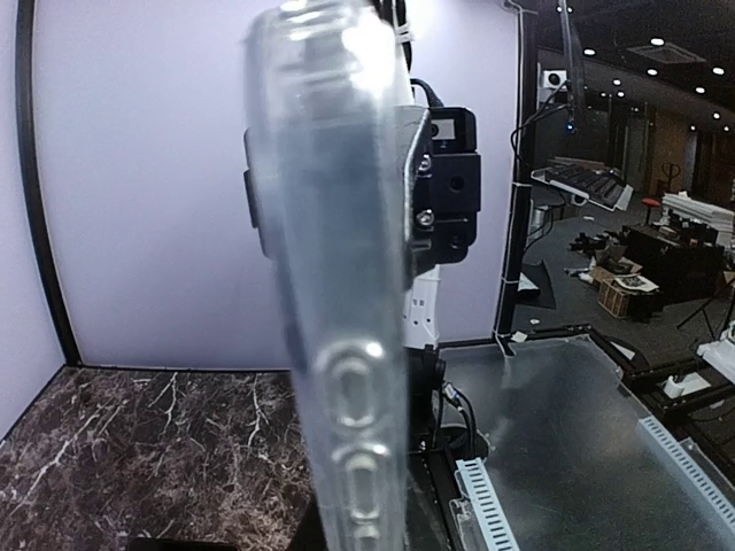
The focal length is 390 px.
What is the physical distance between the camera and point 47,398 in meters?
0.60

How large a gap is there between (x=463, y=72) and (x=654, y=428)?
73.5 cm

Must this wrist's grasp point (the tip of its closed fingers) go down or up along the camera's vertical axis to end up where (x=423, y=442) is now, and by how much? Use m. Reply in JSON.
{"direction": "down", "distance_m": 0.197}

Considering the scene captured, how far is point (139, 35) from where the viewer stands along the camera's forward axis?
1.823ft

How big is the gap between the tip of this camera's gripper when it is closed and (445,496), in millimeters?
460

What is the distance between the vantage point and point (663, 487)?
41.7 centimetres

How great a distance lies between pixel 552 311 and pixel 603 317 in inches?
16.84

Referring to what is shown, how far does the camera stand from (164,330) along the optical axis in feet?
2.58

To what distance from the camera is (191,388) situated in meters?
0.69

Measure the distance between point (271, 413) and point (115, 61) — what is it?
2.353 feet

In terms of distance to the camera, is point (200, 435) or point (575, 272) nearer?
point (200, 435)

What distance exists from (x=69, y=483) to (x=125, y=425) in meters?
0.16

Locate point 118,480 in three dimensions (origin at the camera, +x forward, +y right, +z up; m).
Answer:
(0.460, -0.357, -0.302)

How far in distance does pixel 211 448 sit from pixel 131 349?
400 millimetres

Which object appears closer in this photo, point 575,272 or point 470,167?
point 470,167

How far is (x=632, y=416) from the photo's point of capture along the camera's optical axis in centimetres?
57.9

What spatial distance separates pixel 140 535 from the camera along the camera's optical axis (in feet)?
1.25

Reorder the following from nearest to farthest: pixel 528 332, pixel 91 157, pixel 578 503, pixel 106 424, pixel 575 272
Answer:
pixel 578 503, pixel 106 424, pixel 91 157, pixel 528 332, pixel 575 272

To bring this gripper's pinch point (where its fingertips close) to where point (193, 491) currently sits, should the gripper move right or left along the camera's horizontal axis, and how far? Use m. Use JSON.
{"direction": "left", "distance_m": 0.234}

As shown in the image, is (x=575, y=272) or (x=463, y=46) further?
(x=575, y=272)

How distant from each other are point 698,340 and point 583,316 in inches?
38.53

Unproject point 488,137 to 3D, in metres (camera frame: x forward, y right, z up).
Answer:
(0.676, 0.244, 0.262)

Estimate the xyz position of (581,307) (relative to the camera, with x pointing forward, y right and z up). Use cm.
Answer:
(273.5, 174.8, -22.8)

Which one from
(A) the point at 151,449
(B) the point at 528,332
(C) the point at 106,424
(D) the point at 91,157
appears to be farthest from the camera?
(B) the point at 528,332

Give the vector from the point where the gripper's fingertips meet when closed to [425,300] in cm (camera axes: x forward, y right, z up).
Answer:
(43.5, 8.9, 2.4)

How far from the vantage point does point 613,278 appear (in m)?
2.74

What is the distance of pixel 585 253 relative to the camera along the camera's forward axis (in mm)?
3831
